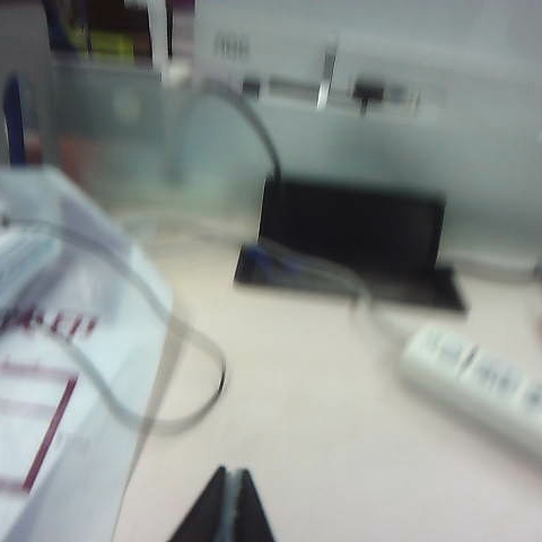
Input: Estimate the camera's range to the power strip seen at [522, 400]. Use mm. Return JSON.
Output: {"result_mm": 405}
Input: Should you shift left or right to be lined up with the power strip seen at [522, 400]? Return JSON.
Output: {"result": "right"}
